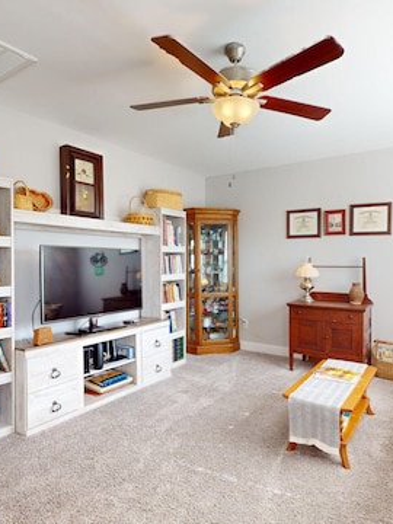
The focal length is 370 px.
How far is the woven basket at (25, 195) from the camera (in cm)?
282.4
